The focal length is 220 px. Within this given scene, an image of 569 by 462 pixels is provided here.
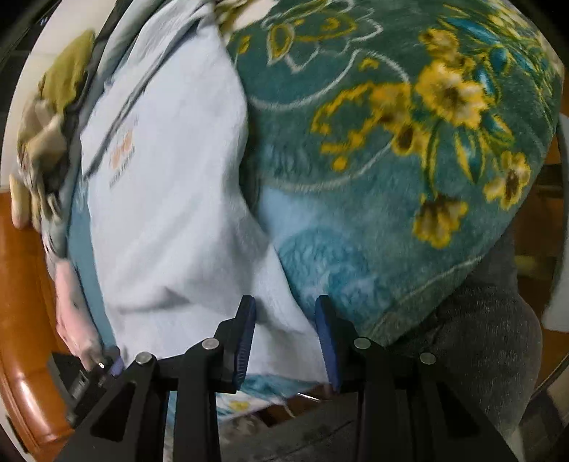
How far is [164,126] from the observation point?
0.15 m

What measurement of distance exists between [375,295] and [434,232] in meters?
0.04

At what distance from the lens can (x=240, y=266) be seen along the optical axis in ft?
0.40

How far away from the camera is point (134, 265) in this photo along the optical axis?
16.8 centimetres

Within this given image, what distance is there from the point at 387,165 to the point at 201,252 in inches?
4.32

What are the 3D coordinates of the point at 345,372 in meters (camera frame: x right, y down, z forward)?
(0.021, 0.048, 0.063)

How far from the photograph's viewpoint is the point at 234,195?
118 millimetres

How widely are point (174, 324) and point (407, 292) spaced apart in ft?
0.55

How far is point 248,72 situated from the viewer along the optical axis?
0.12 metres

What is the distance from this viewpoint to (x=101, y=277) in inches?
9.38

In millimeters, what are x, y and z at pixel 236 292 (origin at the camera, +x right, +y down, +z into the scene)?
(-28, 36, 125)

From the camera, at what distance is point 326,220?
10.4cm

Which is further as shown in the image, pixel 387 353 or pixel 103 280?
pixel 103 280

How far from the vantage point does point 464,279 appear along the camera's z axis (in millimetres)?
81

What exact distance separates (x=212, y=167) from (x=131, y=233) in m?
0.12

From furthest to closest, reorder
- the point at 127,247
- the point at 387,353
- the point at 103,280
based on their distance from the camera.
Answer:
1. the point at 103,280
2. the point at 127,247
3. the point at 387,353

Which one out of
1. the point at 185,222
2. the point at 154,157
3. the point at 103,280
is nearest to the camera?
the point at 185,222

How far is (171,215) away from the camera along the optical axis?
0.14 meters

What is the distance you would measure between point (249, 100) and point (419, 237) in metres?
0.12

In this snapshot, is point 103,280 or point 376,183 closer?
point 376,183

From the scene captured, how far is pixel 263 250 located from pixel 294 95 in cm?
8.8

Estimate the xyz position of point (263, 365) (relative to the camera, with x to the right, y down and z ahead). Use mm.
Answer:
(-13, 85, 122)

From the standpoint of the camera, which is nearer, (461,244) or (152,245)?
(461,244)
